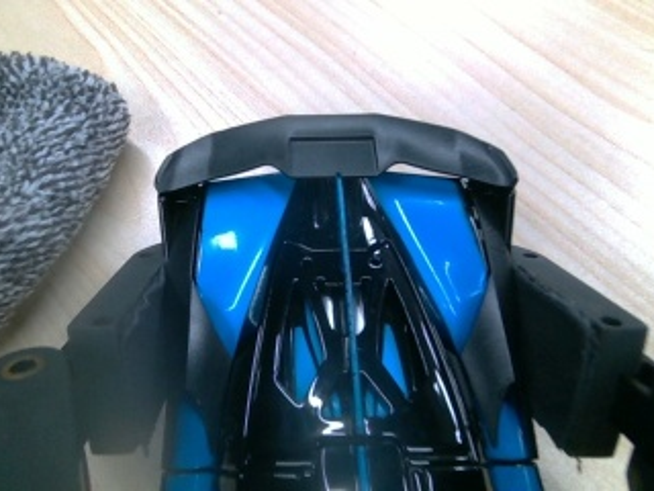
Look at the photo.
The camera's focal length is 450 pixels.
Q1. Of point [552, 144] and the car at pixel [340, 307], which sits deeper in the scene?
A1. point [552, 144]

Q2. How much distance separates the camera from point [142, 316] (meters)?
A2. 0.068

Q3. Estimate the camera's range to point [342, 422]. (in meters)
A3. 0.068

